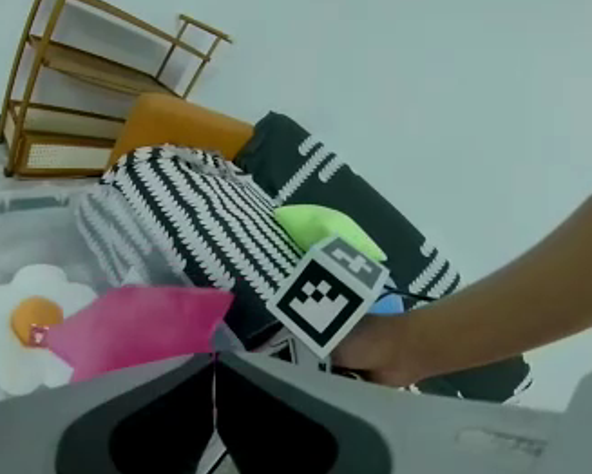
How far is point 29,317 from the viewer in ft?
1.414

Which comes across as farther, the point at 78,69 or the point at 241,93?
the point at 241,93

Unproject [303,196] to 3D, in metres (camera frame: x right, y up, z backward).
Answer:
(0.031, 0.160, -1.090)

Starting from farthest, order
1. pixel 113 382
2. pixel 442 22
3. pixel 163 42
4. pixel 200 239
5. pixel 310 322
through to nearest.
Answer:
pixel 163 42, pixel 442 22, pixel 200 239, pixel 310 322, pixel 113 382

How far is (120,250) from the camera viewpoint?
63.3 cm

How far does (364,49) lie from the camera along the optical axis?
39.90 inches

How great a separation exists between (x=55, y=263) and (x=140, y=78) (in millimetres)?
919

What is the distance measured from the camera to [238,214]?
2.453 feet

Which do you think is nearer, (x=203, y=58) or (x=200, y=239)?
(x=200, y=239)

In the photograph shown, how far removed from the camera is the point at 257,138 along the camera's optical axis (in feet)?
3.547

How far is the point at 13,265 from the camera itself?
0.448m

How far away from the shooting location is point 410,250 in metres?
1.044

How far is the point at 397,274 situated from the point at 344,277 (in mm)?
893

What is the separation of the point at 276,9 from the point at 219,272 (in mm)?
1234

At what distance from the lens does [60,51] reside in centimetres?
62.0

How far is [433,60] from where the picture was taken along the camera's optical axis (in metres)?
0.954

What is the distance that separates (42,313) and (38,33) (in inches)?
40.58

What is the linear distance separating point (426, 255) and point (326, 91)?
29.78 inches

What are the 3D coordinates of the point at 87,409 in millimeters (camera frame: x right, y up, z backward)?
(-50, -47, -52)

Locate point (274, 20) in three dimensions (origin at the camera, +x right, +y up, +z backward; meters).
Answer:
(-0.045, 0.998, -1.073)

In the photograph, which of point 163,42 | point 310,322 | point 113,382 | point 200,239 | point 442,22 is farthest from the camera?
point 163,42

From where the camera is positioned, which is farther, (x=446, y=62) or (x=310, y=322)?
(x=446, y=62)

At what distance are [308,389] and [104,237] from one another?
77.7 centimetres
